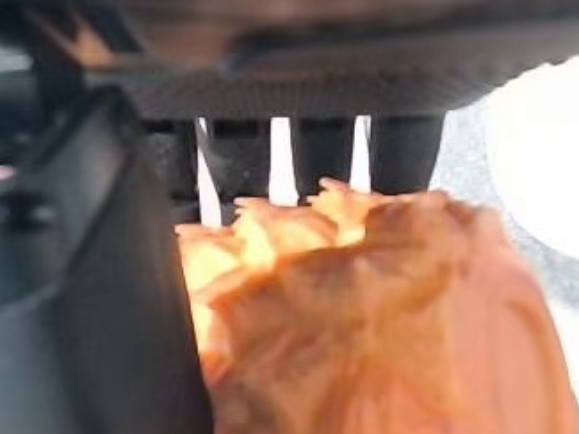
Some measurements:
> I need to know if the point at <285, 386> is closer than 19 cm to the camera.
Yes
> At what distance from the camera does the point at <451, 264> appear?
8.2 cm
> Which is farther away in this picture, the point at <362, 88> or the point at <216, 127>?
The point at <216, 127>
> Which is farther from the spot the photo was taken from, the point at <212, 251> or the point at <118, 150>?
The point at <212, 251>
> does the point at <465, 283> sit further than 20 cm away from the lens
No
